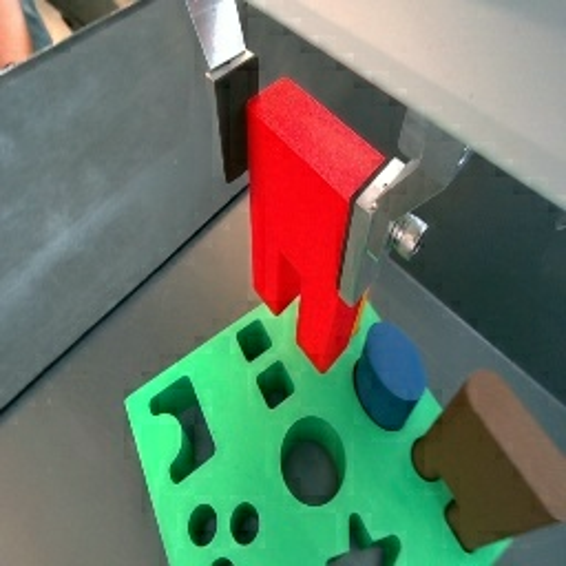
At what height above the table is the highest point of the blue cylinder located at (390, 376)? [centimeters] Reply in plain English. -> Measured up from the table, the highest point of the blue cylinder located at (390, 376) is at 9.9 centimetres.
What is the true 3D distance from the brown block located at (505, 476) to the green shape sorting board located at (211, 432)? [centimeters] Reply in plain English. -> The brown block located at (505, 476) and the green shape sorting board located at (211, 432) are 20.6 centimetres apart.
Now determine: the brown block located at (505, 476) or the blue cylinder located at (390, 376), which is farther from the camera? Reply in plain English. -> Comparing the blue cylinder located at (390, 376) and the brown block located at (505, 476), the more distant object is the blue cylinder.
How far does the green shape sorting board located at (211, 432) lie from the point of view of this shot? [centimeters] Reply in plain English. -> The green shape sorting board located at (211, 432) appears at a camera distance of 28.7 centimetres.
